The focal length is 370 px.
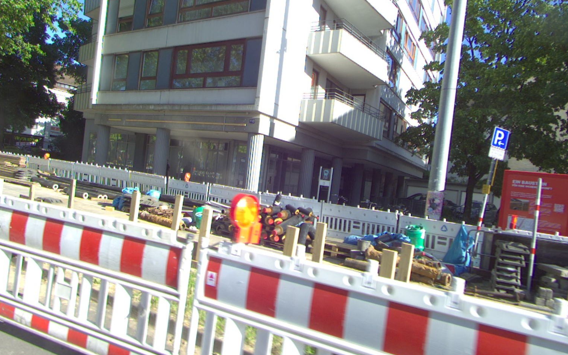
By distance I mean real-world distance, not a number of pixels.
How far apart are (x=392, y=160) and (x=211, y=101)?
1414 cm

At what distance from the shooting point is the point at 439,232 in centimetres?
923

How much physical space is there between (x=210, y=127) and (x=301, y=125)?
13.0 ft

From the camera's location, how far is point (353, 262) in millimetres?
7857

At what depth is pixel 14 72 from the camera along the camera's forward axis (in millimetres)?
31348

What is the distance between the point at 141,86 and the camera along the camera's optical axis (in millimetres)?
17173

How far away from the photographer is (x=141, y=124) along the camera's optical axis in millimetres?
16829

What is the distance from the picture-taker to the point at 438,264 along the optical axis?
7476mm

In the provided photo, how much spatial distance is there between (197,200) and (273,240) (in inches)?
173

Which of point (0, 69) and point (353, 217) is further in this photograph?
point (0, 69)

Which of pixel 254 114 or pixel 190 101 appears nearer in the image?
pixel 254 114

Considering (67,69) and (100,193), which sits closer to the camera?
(100,193)

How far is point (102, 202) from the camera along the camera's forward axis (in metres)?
13.4

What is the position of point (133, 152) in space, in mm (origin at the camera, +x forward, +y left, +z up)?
(21418, 8857, 1433)

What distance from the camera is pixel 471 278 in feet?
25.7

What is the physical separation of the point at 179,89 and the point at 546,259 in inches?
538

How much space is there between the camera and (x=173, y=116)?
15869 millimetres

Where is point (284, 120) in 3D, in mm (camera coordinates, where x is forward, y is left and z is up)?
(14876, 19, 2192)

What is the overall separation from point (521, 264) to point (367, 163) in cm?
1683

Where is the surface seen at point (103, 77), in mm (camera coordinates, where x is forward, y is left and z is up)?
(18502, 9129, 4860)

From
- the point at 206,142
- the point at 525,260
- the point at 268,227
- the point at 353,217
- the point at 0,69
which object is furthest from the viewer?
the point at 0,69

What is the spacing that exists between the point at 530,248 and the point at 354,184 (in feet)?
55.1

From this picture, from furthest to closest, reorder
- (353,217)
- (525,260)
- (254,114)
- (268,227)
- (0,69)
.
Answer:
(0,69) > (254,114) > (353,217) > (268,227) > (525,260)
